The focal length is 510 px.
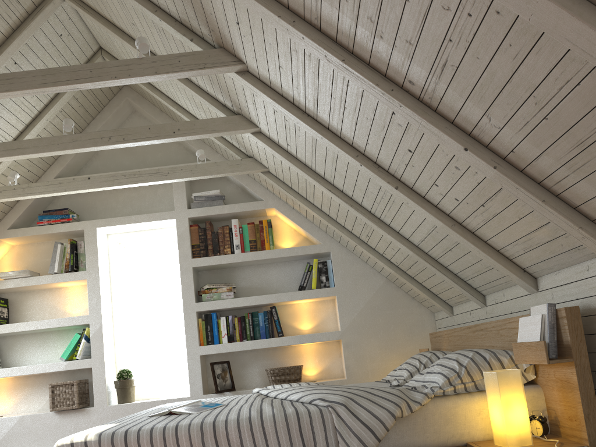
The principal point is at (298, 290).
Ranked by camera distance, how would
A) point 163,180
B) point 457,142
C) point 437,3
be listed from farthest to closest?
point 163,180 > point 457,142 > point 437,3

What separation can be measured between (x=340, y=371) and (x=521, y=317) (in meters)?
2.04

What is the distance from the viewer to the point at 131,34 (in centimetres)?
282

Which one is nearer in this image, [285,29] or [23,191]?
[285,29]

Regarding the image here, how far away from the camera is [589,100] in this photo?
3.62ft

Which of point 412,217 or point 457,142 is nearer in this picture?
point 457,142

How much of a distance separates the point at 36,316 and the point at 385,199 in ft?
9.77

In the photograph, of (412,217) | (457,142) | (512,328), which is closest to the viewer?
(457,142)

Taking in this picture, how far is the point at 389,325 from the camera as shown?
146 inches

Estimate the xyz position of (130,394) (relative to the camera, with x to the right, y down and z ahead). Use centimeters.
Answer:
(-123, 77, 374)

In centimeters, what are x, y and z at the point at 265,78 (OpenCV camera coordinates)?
(-13, -88, 213)

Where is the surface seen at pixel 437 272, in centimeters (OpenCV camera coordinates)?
(74, -9, 270)

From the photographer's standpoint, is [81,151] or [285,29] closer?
[285,29]

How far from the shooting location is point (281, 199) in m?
3.85

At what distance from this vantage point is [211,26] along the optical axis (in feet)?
6.73

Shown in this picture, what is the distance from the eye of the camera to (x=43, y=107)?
11.4 ft

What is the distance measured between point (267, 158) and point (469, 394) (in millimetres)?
1916

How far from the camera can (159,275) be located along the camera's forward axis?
4.17 m

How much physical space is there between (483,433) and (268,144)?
1807 millimetres

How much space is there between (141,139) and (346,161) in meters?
1.16

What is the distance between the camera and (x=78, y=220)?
4007mm

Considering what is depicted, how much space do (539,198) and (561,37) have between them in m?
0.59

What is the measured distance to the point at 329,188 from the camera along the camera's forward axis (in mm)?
2740
